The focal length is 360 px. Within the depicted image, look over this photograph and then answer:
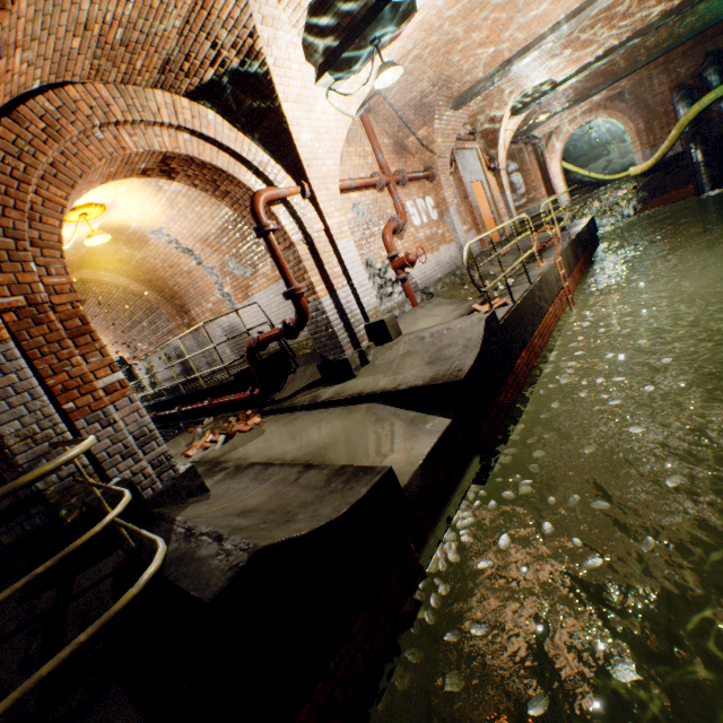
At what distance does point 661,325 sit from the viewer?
1409cm

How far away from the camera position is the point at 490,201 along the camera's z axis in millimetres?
12672

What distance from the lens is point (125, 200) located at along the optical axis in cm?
673

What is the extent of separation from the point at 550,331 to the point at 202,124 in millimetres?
7268

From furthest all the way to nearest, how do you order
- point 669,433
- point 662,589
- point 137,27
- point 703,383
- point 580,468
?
point 703,383 → point 669,433 → point 580,468 → point 662,589 → point 137,27

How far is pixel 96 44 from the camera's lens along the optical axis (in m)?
3.74

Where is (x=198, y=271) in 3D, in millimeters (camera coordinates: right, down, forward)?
(-3997, -2199, 8852)

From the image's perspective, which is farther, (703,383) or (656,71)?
(656,71)

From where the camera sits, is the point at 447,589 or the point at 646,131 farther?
the point at 646,131

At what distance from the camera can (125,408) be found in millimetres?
3885

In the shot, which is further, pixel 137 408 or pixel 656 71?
pixel 656 71

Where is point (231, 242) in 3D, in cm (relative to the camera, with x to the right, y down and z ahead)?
(-276, -252, 765)

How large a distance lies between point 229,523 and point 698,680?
6431 mm

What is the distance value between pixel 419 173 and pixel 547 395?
6.18 meters

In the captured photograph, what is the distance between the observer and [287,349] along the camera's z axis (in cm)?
849

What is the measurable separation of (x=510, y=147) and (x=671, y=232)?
30.2ft

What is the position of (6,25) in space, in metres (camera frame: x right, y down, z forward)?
(-2.74, -2.59, 2.79)

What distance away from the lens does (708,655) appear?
4.91 m

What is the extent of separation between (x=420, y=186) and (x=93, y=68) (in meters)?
7.14

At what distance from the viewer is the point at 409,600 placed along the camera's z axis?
10.5ft

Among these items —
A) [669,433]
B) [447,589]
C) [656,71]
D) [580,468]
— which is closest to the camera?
[447,589]

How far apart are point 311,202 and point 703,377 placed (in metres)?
12.0

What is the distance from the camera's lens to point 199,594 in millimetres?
2039
